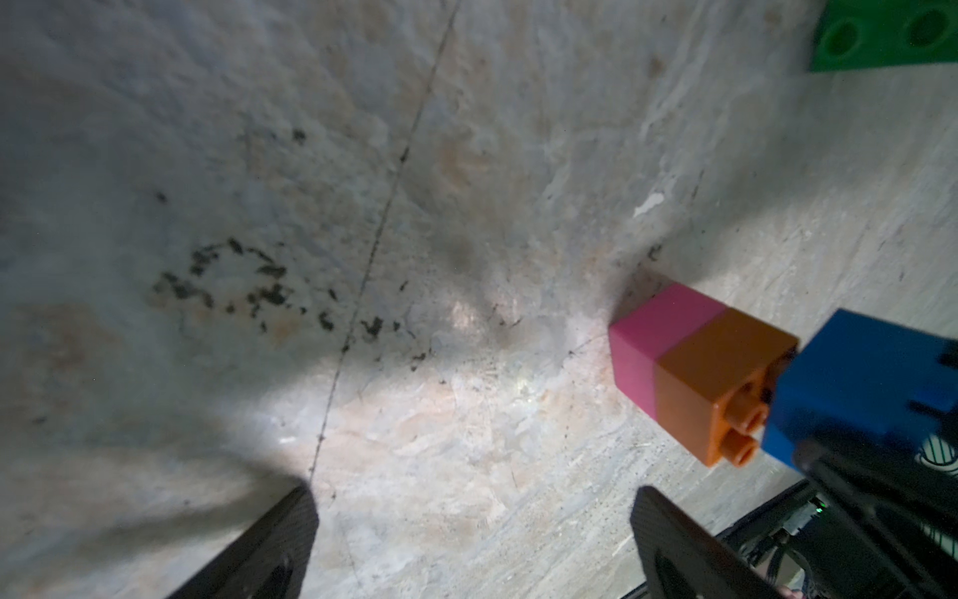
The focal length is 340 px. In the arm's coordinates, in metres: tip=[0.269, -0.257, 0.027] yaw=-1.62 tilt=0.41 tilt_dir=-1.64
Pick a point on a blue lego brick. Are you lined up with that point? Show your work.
Blue lego brick: at (869, 381)
Going straight down, the gripper lands at: (450, 442)
Gap right in the picture ≈ 0.093 m
Gap up in the picture ≈ 0.034 m
Picture right, in the arm's axes = (cos(yaw), sin(yaw)) = (cos(-1.62), sin(-1.62)) = (-0.049, -0.999)
Picture up, in the arm's axes = (-sin(yaw), cos(yaw)) = (0.999, -0.049)
Move = gap right × picture right + gap up × picture up = 0.093 × (-0.049, -0.999) + 0.034 × (0.999, -0.049) = (0.029, -0.095) m
Goal = tip + move = (0.269, -0.257) + (0.029, -0.095) = (0.298, -0.352) m
Length of the move = √(0.029² + (-0.095)²) = 0.099 m
Lined up (within 0.02 m)? 0.099 ≥ 0.02, so no
